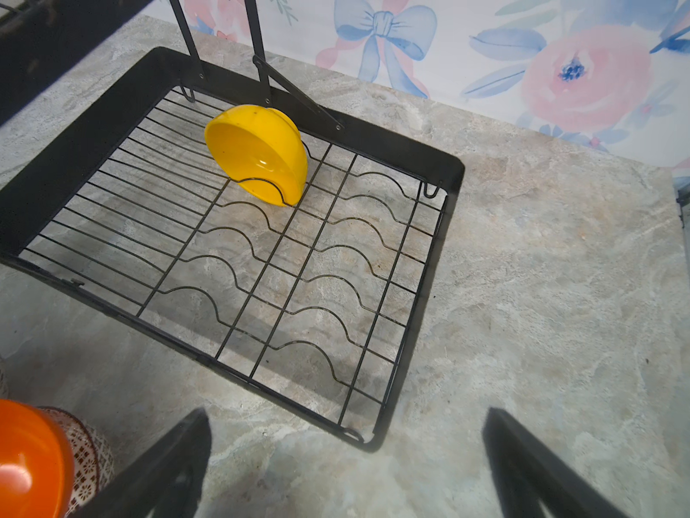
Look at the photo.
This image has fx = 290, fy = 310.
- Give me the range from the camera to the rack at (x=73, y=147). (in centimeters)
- roughly 32 cm
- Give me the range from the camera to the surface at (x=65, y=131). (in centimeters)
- roughly 31 cm
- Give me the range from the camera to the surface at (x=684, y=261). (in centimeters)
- roughly 36 cm
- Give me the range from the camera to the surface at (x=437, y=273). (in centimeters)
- roughly 34 cm
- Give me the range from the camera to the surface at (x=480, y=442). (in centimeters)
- roughly 28 cm
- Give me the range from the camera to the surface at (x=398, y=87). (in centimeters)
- roughly 46 cm
